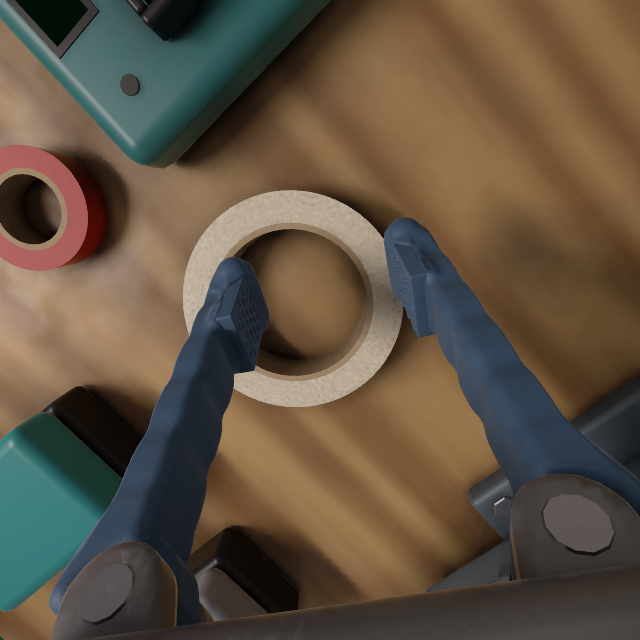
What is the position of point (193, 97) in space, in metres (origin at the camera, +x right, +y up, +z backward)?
(-0.054, 0.095, -0.182)

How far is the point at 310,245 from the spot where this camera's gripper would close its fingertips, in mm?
62

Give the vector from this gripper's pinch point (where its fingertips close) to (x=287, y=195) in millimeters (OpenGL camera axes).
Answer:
(-17, 41, -27)

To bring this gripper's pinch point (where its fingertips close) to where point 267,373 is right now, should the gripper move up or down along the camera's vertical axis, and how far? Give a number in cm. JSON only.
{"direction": "down", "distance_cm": 4.7}

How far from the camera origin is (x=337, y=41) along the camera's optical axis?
0.208 metres

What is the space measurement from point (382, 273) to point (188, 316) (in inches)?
3.99

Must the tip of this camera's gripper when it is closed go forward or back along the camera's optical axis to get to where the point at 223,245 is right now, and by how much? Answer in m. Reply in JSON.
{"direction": "forward", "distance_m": 0.035}

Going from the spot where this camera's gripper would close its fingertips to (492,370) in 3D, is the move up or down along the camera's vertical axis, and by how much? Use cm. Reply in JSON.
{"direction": "down", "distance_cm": 3.0}

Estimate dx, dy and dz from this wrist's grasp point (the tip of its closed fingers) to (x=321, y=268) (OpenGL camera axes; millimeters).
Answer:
(-1, 10, -60)

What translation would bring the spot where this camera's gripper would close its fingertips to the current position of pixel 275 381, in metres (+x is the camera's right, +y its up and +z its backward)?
(-0.025, -0.051, -0.052)

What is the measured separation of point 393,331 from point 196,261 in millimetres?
105

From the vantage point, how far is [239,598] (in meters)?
0.245

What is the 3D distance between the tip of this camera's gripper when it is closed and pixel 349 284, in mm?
63

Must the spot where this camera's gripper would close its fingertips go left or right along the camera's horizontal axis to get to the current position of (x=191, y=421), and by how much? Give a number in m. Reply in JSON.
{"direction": "left", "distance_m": 0.035}

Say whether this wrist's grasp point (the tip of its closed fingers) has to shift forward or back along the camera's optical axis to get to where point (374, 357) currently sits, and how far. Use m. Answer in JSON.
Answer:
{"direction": "forward", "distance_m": 0.045}

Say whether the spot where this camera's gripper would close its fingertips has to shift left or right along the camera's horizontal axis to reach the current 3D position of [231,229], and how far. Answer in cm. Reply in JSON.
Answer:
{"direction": "left", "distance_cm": 4.5}

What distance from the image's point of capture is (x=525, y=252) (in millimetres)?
228

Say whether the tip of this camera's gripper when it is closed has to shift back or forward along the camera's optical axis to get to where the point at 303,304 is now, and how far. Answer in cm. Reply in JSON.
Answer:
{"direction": "forward", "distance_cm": 6.6}

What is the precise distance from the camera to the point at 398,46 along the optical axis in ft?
0.679

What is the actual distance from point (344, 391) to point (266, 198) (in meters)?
0.106
